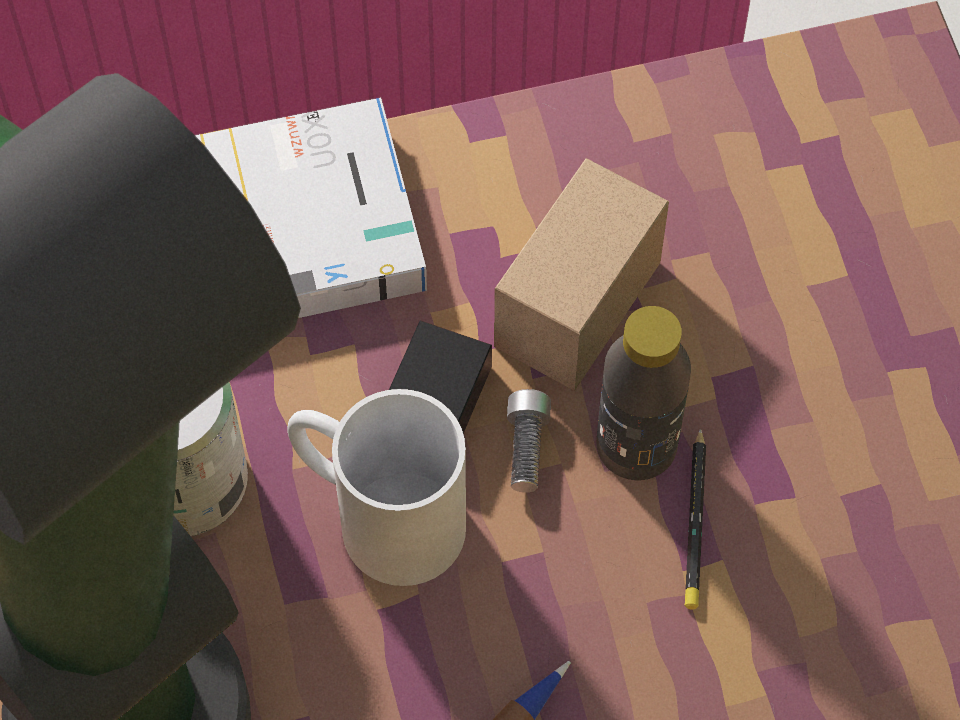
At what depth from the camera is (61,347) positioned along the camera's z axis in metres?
0.680

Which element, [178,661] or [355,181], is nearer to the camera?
[178,661]

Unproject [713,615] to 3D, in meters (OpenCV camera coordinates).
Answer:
(0.130, 0.142, 1.329)

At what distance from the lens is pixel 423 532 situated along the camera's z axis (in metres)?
1.273

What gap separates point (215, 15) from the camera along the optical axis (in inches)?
72.27

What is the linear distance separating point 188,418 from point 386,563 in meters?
0.139

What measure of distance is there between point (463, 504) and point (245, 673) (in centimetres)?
15.3

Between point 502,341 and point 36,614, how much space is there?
459 mm

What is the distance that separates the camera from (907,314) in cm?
141.4

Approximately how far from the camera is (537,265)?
1345 mm

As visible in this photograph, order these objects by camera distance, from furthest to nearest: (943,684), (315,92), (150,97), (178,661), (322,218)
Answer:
(315,92), (322,218), (943,684), (178,661), (150,97)

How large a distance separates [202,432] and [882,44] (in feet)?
1.719

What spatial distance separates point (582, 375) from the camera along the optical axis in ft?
4.555

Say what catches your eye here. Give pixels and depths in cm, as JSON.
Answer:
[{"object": "pencil", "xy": [695, 523], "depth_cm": 134.6}, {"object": "box", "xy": [579, 273], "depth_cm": 134.3}]

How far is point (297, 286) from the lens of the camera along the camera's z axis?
4.561ft

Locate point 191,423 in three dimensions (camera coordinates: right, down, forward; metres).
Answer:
(-0.152, 0.034, 1.260)

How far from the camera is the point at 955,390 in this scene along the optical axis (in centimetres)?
139.2

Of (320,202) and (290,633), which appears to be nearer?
(290,633)
